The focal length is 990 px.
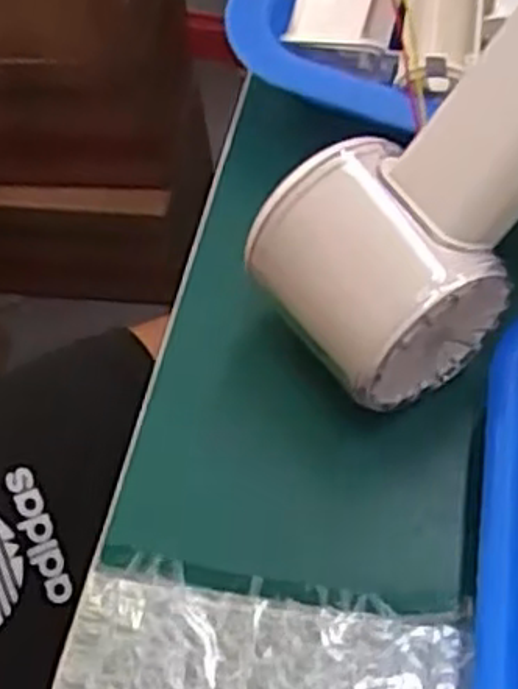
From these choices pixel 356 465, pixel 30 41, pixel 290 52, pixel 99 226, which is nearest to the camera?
pixel 356 465

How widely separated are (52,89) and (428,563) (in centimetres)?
78.3

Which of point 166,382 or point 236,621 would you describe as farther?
point 166,382

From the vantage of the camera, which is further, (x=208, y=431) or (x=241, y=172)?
(x=241, y=172)

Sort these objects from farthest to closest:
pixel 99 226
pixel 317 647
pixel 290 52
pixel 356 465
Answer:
1. pixel 99 226
2. pixel 290 52
3. pixel 356 465
4. pixel 317 647

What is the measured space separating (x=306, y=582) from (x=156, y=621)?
0.042m

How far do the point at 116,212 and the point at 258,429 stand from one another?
801 mm

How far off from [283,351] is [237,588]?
80 mm

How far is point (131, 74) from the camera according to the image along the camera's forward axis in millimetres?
941

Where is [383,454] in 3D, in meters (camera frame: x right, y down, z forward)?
(0.037, 0.033, 0.293)

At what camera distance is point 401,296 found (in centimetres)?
25.5

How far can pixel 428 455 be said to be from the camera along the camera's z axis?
290mm

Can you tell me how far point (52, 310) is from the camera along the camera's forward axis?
47.66 inches

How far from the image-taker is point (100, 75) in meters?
0.938

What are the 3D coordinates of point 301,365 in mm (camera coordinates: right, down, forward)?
(14, 7, 313)

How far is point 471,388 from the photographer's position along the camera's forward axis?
295mm

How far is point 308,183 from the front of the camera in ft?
0.895

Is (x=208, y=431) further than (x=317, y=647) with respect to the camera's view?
Yes

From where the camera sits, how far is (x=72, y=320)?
1218mm

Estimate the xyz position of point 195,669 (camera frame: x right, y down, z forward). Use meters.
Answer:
(-0.017, 0.087, 0.259)

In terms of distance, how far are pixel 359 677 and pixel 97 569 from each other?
0.261 ft

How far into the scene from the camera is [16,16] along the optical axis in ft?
2.907

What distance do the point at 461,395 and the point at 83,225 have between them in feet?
2.707
